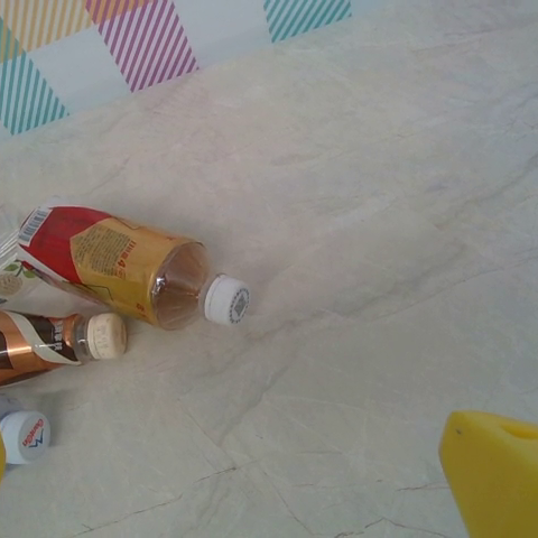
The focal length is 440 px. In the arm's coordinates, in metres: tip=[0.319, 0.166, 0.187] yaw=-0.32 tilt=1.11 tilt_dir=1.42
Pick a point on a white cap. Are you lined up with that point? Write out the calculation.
White cap: pixel (226, 297)
Where the gripper would land if lowered straight down: (325, 523)
Offset right in the picture ≈ -0.036 m
Offset up in the picture ≈ 0.116 m
Picture right, in the arm's axes = (cos(yaw), sin(yaw)) = (cos(-0.32), sin(-0.32)) = (0.949, -0.315)
Picture up, in the arm's axes = (-sin(yaw), cos(yaw)) = (0.315, 0.949)
Move = offset right × picture right + offset up × picture up = -0.036 × (0.949, -0.315) + 0.116 × (0.315, 0.949) = (0.002, 0.121) m
Goal = tip + move = (0.319, 0.166) + (0.002, 0.121) = (0.321, 0.287) m
Distance to move = √(0.002² + 0.121²) = 0.121 m
Lined up (within 0.02 m)? 0.121 ≥ 0.02, so no
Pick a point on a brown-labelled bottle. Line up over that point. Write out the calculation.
Brown-labelled bottle: pixel (0, 348)
Where the gripper would land if lowered straight down: (325, 523)
Offset right in the picture ≈ -0.197 m
Offset up in the picture ≈ 0.107 m
Picture right, in the arm's axes = (cos(yaw), sin(yaw)) = (cos(-0.32), sin(-0.32)) = (0.949, -0.315)
Picture up, in the arm's axes = (-sin(yaw), cos(yaw)) = (0.315, 0.949)
Move = offset right × picture right + offset up × picture up = -0.197 × (0.949, -0.315) + 0.107 × (0.315, 0.949) = (-0.153, 0.164) m
Goal = tip + move = (0.319, 0.166) + (-0.153, 0.164) = (0.166, 0.330) m
Distance to move = √((-0.153)² + 0.164²) = 0.224 m
Lined up already (within 0.02 m)? 0.224 ≥ 0.02, so no
